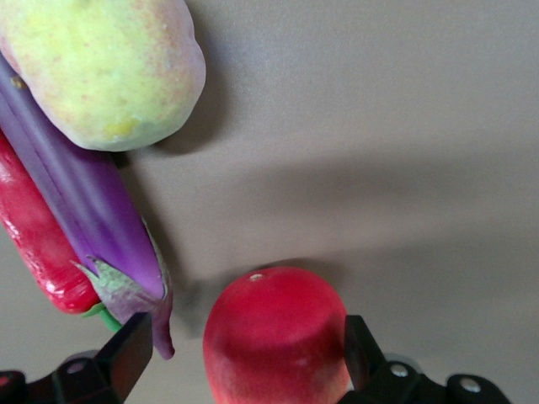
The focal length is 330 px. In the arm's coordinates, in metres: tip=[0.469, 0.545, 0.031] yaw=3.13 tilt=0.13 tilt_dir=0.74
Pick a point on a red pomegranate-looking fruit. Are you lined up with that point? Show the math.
Red pomegranate-looking fruit: pixel (274, 332)
Spot straight below the gripper: (250, 321)
Error right in the image ≈ 0.014 m
Error up in the image ≈ 0.008 m (measured parallel to the ground, though from here the point appears below the landing spot)
Image right, in the arm's axes = (cos(yaw), sin(yaw)) = (cos(3.13), sin(3.13)) = (-1.000, 0.012)
Image up, in the arm's axes = (-sin(yaw), cos(yaw)) = (-0.012, -1.000)
Move = error right · image right + error up · image up = 0.014 · (-1.000, 0.012) + 0.008 · (-0.012, -1.000) = (-0.014, -0.008) m
Goal = tip + move = (0.469, 0.545) + (-0.014, -0.008) = (0.455, 0.537) m
Length of the move = √((-0.014)² + (-0.008)²) = 0.016 m
Lined up (within 0.02 m)? 0.016 < 0.02, so yes
